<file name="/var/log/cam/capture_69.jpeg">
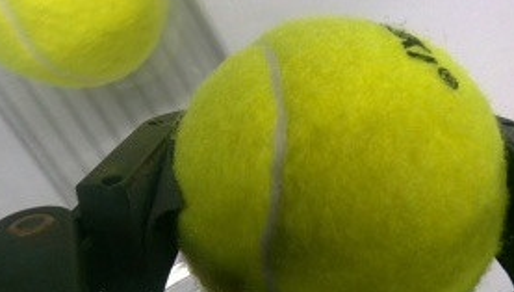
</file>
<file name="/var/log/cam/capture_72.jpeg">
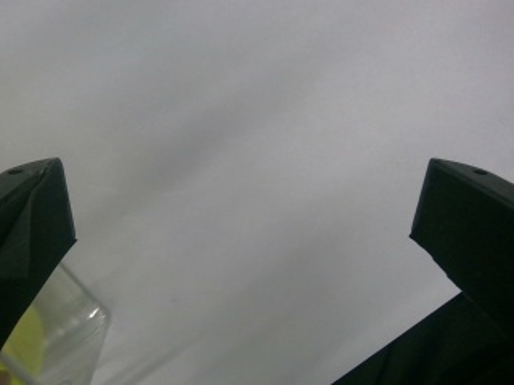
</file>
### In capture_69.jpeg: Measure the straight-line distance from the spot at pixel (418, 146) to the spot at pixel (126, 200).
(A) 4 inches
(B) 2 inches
B

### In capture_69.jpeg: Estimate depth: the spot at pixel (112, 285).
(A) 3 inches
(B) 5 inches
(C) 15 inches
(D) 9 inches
A

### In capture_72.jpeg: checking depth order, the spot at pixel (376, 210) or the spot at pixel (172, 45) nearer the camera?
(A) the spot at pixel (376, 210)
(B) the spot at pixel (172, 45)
B

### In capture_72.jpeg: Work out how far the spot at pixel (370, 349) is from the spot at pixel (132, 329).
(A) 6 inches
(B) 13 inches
A

